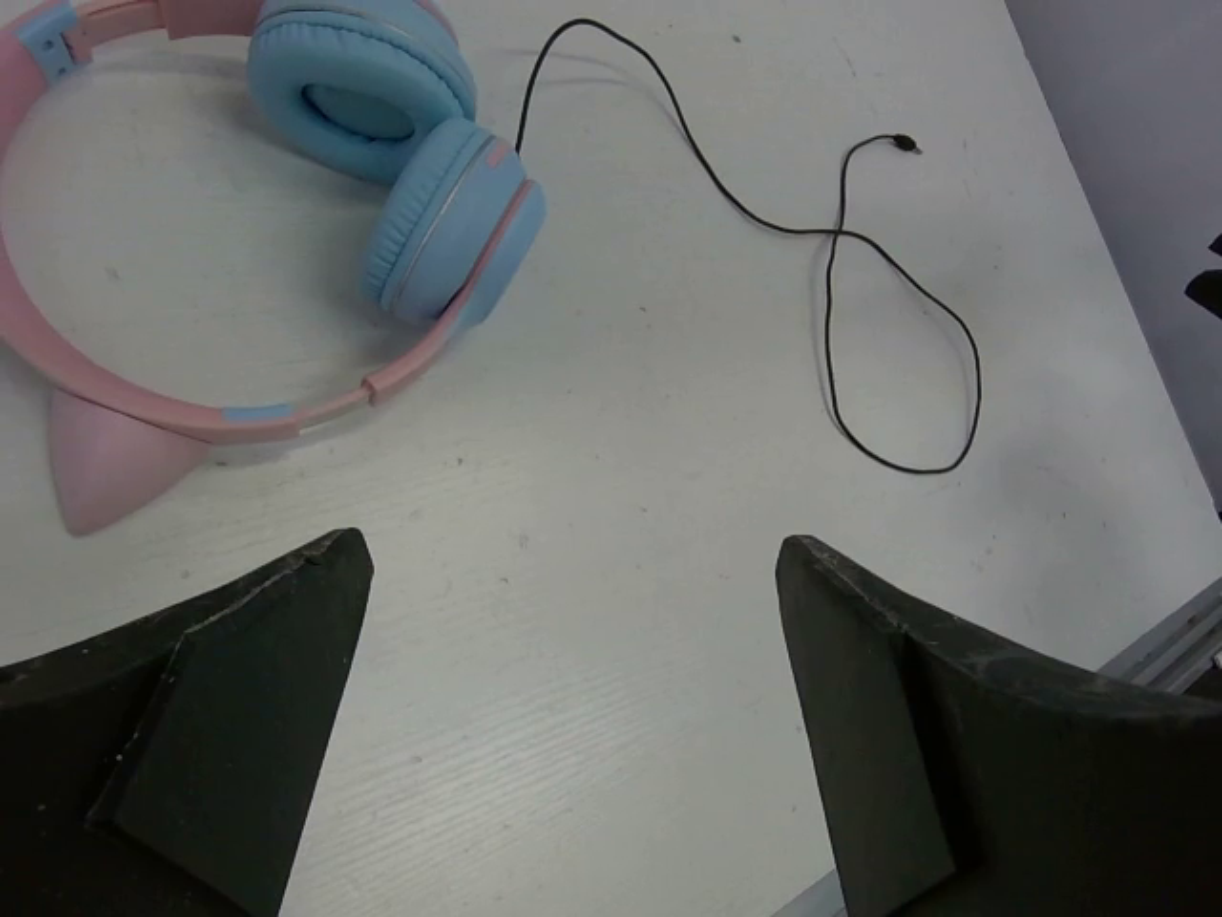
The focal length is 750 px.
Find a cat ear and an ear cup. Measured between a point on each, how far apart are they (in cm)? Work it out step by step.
Cat ear: at (117, 463), depth ~ 25.7 cm
Ear cup: at (358, 77), depth ~ 27.3 cm
Gap in the image plane ~ 16.2 cm
Depth gap = 27.3 - 25.7 = 1.6 cm
Straight-line distance = sqrt(gap in the image plane**2 + depth gap**2) = sqrt(16.2**2 + 1.6**2) = 16.3 cm
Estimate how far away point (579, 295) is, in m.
0.382
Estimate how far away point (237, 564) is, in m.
0.277
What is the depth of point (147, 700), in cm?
7.9
